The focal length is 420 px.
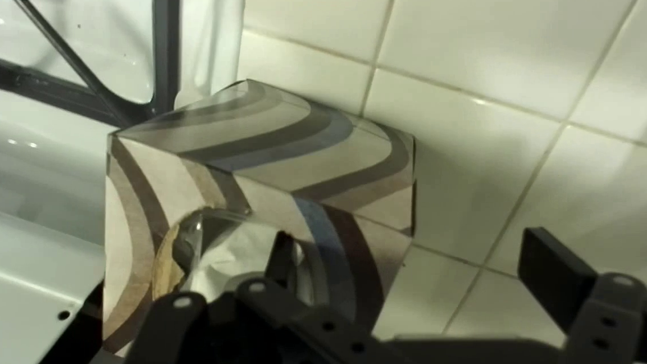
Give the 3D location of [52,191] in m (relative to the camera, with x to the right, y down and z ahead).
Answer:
(-0.234, 0.008, 0.366)

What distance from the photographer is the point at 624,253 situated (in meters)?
0.256

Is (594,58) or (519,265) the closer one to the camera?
(519,265)

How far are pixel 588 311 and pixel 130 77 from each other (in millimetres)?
327

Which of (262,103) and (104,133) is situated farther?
(104,133)

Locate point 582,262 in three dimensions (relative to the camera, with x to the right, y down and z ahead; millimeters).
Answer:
(80, 25, 127)

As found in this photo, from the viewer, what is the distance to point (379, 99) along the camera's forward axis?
251mm

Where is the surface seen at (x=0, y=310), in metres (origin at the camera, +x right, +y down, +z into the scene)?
(-0.151, 0.060, 0.198)

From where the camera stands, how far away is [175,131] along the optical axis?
0.164m

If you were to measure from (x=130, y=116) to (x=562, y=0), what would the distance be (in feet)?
0.908

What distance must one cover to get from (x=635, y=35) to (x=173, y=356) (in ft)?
0.793

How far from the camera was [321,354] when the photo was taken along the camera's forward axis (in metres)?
0.083

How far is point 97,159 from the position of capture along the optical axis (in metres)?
0.337

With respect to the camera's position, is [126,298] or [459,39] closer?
[126,298]

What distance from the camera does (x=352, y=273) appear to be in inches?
5.98

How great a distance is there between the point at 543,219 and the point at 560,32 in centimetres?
11.2

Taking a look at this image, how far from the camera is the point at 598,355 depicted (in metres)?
0.078

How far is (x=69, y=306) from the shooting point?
0.203 metres

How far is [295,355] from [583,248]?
0.241m

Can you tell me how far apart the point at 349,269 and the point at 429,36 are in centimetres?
14.2

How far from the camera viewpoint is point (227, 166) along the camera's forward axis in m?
0.149

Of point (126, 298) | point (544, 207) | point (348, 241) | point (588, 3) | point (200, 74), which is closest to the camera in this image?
point (348, 241)

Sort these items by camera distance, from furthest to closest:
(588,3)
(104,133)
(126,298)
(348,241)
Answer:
(104,133)
(588,3)
(126,298)
(348,241)
